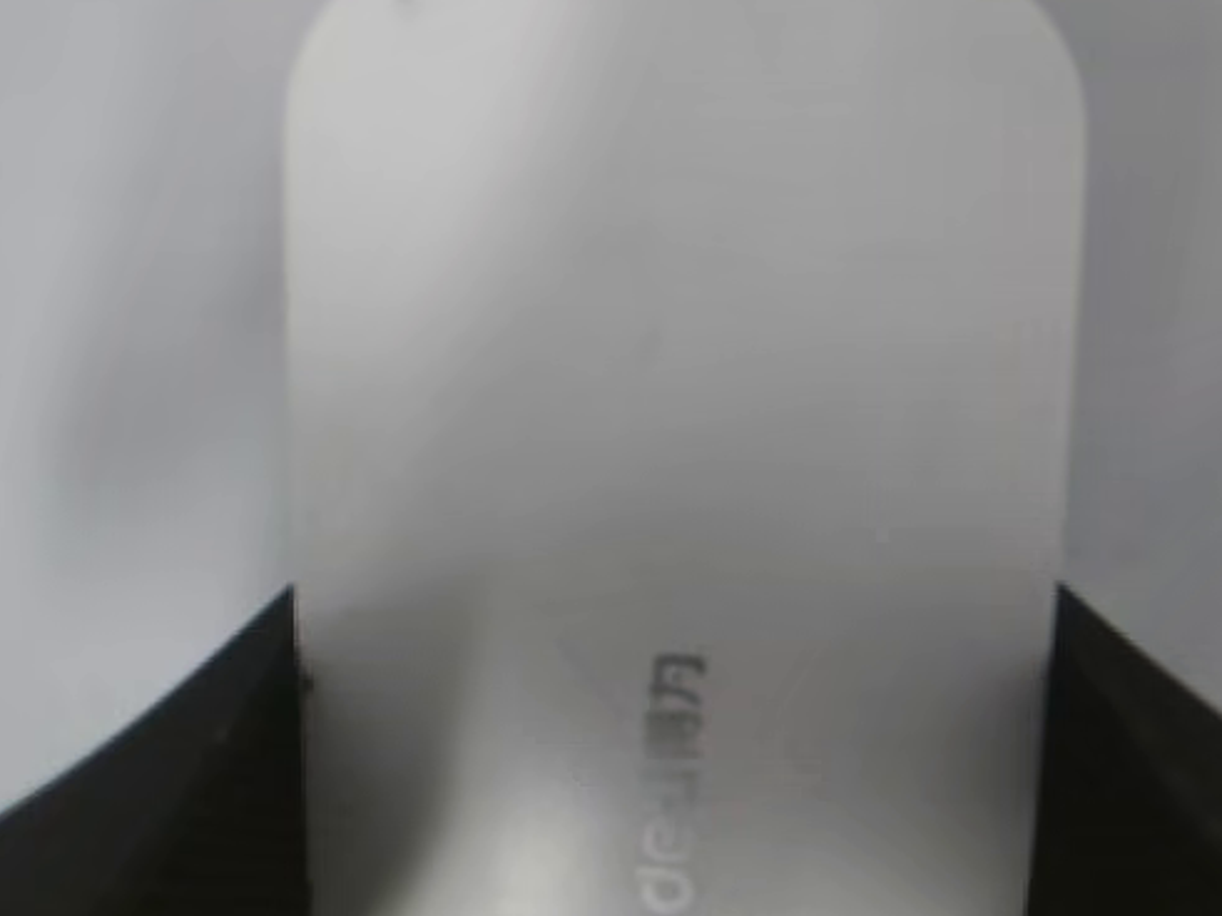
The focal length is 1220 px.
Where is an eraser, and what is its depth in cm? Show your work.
Pixel: (673, 292)
Endpoints: (292, 482), (1063, 482)
Span in the image = 1063 - 292 = 771 px
Real span: about 6.3 cm
Depth = focal length * real span / span in the image = 1220 * 6.3 / 771 = 10.0 cm
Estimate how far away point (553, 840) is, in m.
0.105
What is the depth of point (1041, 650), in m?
0.101
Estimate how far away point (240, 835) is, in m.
0.083
